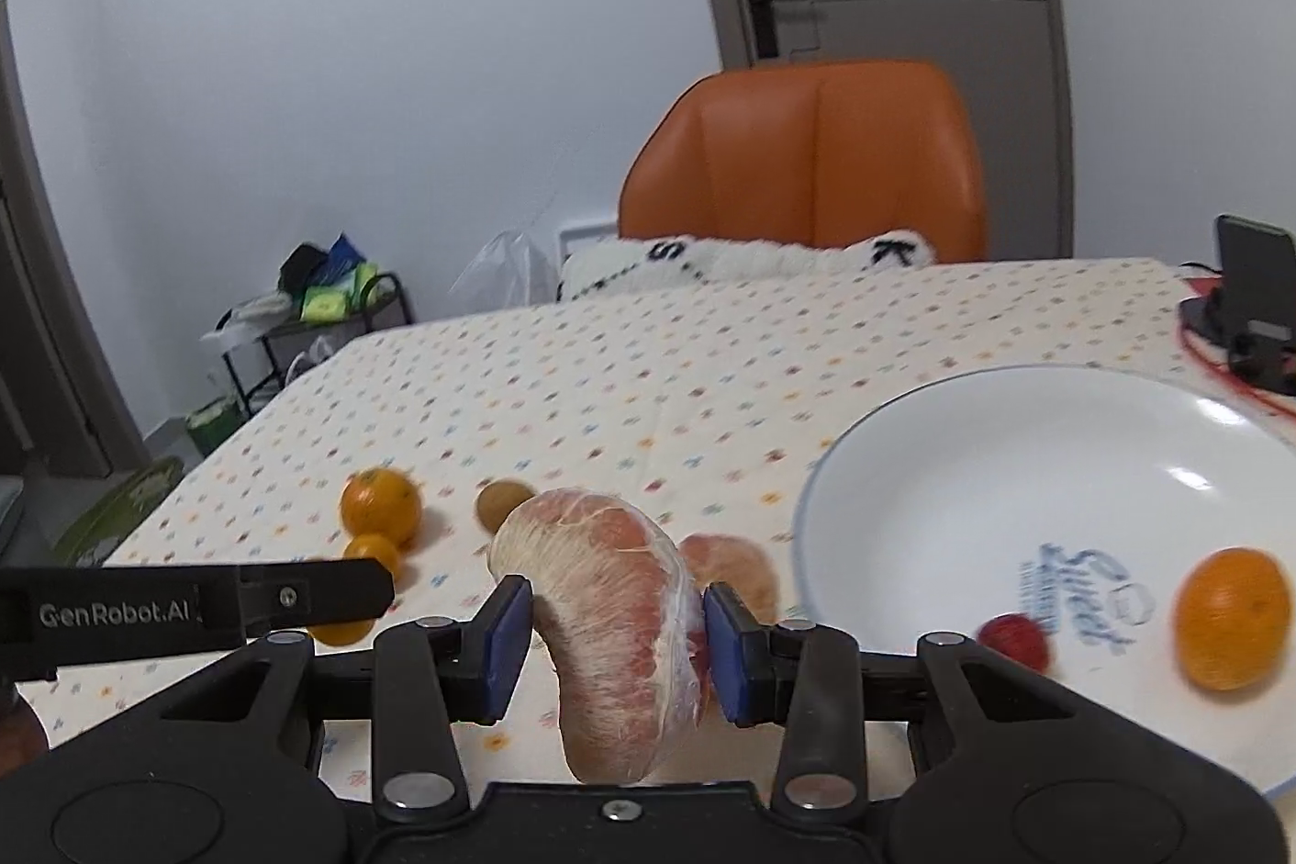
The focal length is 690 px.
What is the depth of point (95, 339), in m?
2.100
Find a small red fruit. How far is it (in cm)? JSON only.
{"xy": [1016, 636], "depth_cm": 15.9}
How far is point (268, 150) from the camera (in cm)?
176.9
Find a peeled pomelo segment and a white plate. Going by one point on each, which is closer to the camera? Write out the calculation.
Peeled pomelo segment: at (619, 611), depth: about 12.6 cm
White plate: at (1067, 496), depth: about 22.4 cm
Comparison: 12.6 < 22.4
Closer: peeled pomelo segment
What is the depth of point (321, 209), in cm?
185.1
